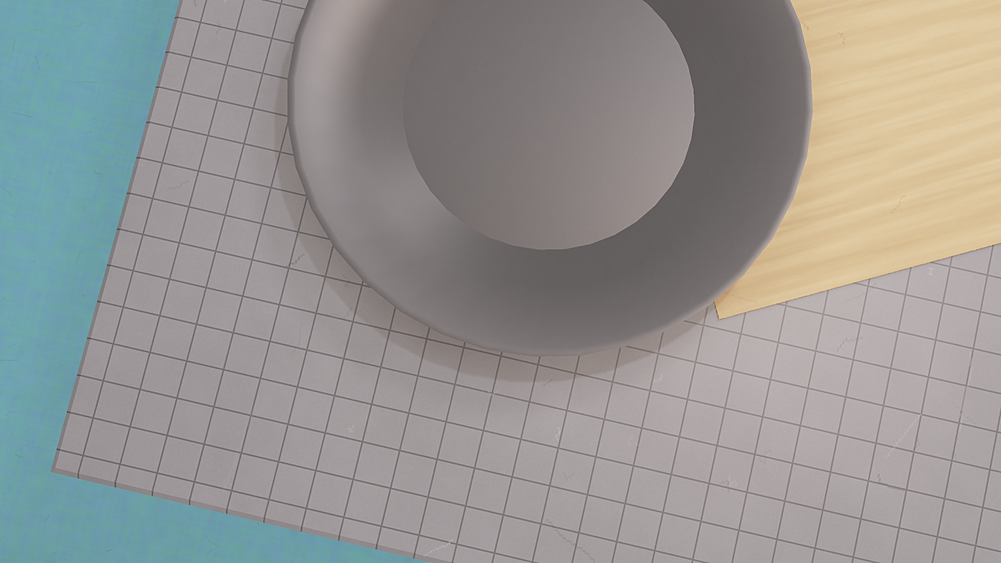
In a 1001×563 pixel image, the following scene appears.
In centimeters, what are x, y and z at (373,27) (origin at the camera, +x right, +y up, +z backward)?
(-4.9, 9.7, -60.5)

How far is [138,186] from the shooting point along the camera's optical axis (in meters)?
0.609

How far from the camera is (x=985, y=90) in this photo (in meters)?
0.611

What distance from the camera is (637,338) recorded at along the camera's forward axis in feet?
1.896

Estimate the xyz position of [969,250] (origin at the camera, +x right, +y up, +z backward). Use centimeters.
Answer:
(17.8, 1.2, -60.2)

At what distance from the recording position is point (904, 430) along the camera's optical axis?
59.3cm

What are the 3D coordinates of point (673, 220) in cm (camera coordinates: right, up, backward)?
(6.5, 2.3, -59.6)

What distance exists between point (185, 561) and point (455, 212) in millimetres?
876

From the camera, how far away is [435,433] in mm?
594

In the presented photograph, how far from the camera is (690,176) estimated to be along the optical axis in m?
0.601

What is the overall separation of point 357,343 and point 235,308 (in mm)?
48

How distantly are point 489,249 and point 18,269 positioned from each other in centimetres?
94.0

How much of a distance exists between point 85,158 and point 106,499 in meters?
0.310

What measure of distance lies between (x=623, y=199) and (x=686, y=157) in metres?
0.029

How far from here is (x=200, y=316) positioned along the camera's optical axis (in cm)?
60.2

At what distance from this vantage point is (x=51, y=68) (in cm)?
145.9

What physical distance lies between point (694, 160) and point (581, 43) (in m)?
0.063

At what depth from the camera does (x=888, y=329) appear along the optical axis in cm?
59.9
